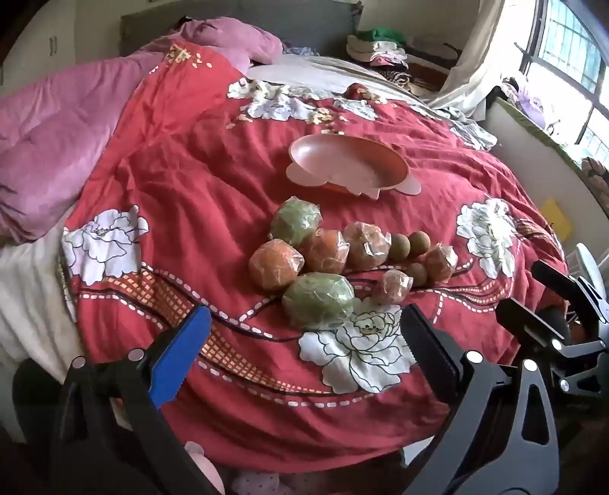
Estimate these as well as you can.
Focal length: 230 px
**Assess if pixel 362,383 is at a larger distance from the camera than pixel 220,248. True or false?**
false

**How far is pixel 339,213 from me, looking through this camera? Answer in a sentence.**
The camera depth at pixel 339,213 is 9.6 inches.

**Is the camera closer to pixel 421,120 than to pixel 307,347? True or false?**
false

**How far off is pixel 397,347 from whoever took this picture? Answer in a sentence.**
From the look of it, pixel 397,347 is 6.2 inches from the camera.

**Along the viewing direction, how far away is pixel 170,97? Answer in a sentence.**
The distance from the camera to pixel 170,97 comes out to 11.7 inches.

**Not the pixel distance, the real one: how far is pixel 307,347 from pixel 362,383? Answer in a sentence.**
The segment joining pixel 307,347 and pixel 362,383 has a length of 1.9 inches.

